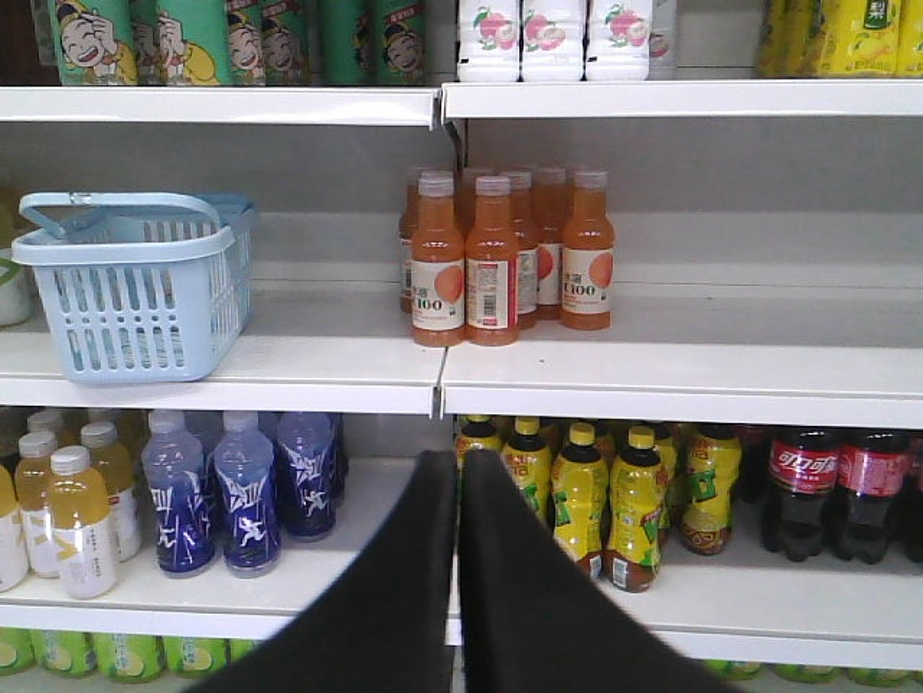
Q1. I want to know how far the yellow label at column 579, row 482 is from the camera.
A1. 849 millimeters

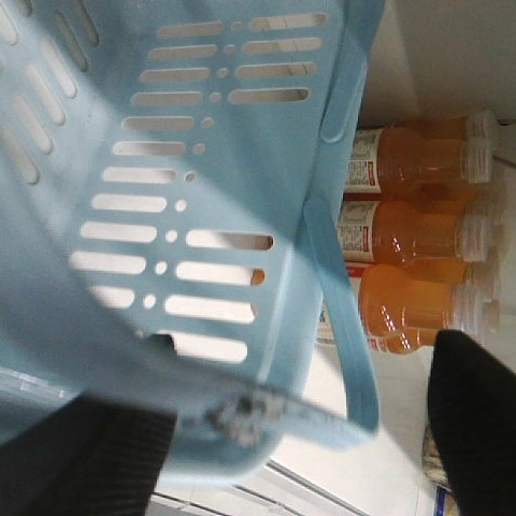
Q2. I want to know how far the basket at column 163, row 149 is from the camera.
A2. 296 millimeters

